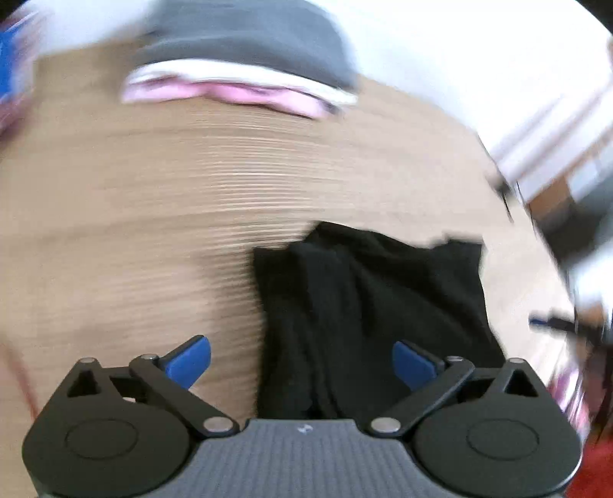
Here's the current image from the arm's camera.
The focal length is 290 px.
more distant: the wooden table located at (134, 229) or the black garment located at (376, 306): the black garment
farthest of the surface at (239, 452) and the surface at (331, 76): the surface at (331, 76)
the surface at (176, 374) camera distance: 0.092 m
the surface at (335, 282) z-depth: 0.230 m
the surface at (379, 302) distance from lens: 0.237 m
the surface at (257, 133) camera distance: 0.305 m
3D distance between the black garment located at (376, 306) and the surface at (176, 374): 0.178 m
straight-line distance the wooden table located at (134, 229) to the surface at (331, 76): 0.355 m
